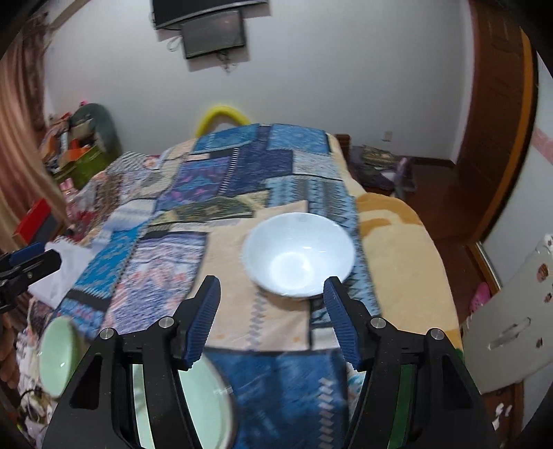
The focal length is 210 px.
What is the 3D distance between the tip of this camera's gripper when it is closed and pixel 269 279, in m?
0.165

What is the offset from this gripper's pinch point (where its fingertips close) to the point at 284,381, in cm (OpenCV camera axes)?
(1.5, 13.0, 6.2)

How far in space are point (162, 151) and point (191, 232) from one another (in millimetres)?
1469

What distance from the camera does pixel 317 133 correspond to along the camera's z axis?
696 mm

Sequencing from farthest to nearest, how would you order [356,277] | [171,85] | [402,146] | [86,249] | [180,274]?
1. [402,146]
2. [171,85]
3. [86,249]
4. [180,274]
5. [356,277]

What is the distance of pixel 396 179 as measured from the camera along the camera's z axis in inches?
46.37

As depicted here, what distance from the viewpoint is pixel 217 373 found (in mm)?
183

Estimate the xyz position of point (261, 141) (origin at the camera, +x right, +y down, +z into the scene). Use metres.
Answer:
(-0.030, -0.290, 0.665)

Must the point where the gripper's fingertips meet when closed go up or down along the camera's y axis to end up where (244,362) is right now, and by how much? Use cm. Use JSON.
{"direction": "down", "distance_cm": 11.3}

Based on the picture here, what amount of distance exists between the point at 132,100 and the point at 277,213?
1.601m

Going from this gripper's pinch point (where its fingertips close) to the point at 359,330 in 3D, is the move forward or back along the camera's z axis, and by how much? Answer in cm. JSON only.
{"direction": "back", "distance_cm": 5.9}

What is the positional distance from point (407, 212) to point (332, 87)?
51.23 inches

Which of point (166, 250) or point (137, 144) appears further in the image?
point (137, 144)

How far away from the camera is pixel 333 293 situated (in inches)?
3.86

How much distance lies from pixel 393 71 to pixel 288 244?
1.608 meters

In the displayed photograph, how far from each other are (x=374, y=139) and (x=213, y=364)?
1769 millimetres

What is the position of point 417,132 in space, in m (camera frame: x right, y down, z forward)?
(1.256, -0.826, 1.362)

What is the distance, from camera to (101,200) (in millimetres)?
791

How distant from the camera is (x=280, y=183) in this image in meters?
0.501

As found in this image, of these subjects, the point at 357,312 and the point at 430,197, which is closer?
the point at 357,312

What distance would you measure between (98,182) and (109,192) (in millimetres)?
96

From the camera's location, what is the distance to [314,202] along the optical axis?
0.375 metres

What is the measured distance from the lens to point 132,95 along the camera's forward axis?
110.6cm

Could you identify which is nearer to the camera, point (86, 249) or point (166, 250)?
point (166, 250)

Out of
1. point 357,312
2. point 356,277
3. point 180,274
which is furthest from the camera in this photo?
point 180,274

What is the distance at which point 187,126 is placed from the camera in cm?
135.6

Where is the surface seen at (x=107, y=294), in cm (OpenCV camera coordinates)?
(-29.9, 11.9, 29.5)
